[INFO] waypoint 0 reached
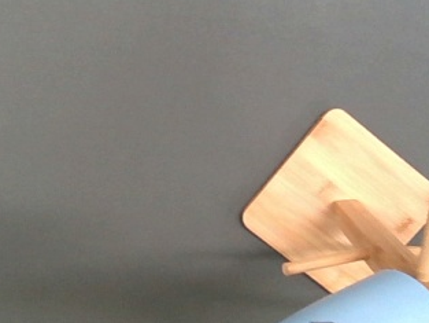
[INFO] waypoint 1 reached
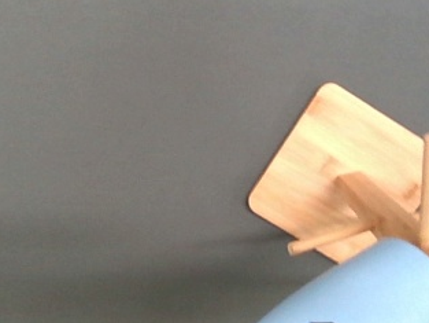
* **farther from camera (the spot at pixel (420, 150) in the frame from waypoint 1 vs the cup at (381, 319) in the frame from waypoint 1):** the spot at pixel (420, 150) in the frame from waypoint 1
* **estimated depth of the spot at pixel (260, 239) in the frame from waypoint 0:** 595mm
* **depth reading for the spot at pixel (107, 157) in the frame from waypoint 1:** 579mm
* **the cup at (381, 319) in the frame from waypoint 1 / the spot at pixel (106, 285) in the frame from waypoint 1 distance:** 398mm
